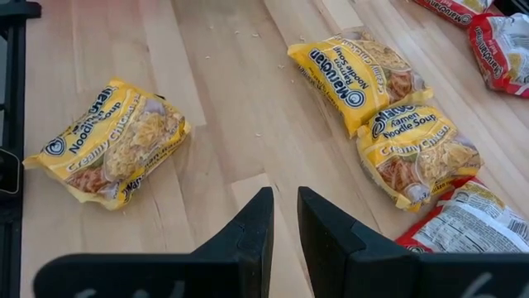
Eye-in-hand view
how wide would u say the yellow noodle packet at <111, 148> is roughly 124 millimeters
